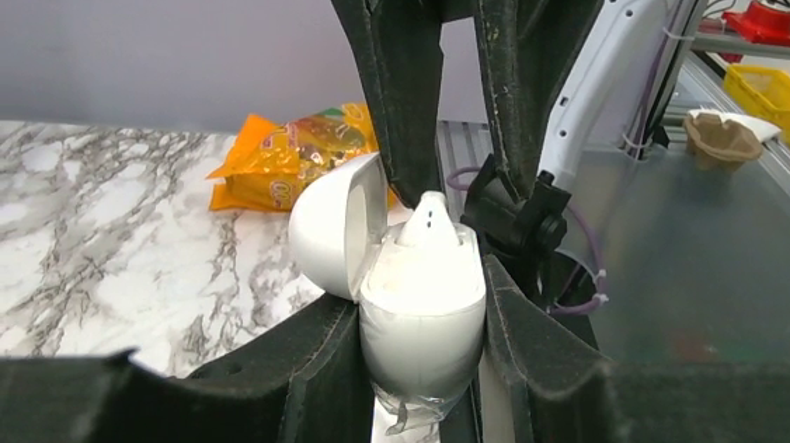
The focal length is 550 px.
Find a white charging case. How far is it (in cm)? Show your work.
Pixel: (413, 276)
Edge pixels: (335, 170), (471, 378)
Apparent span = sqrt((471 - 335)**2 + (378 - 170)**2) = 249 px
Physical span ~ 4.8 cm
Distance = focal length * physical span / apparent span = 550 * 4.8 / 249 = 10.6 cm
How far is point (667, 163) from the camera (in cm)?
81.4
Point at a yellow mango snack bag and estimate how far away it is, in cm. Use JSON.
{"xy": [272, 161], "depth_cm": 57.7}
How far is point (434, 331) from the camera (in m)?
0.094
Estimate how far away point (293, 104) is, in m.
0.750
